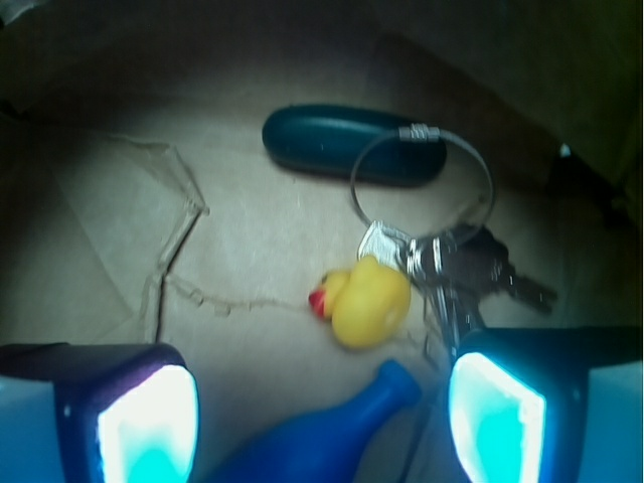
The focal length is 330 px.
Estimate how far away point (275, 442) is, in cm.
11.0
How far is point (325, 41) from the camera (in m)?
0.128
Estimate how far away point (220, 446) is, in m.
0.120
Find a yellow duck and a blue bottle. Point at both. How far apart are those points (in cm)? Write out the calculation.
Yellow duck: at (367, 300), depth ≈ 10.9 cm
Blue bottle: at (332, 428), depth ≈ 11.0 cm
Difference across the image ≈ 4.5 cm
Depth difference = 11.0 - 10.9 = 0.1 cm
Distance = √(difference across the image² + depth difference²) = √(4.5² + 0.1²) = 4.5 cm
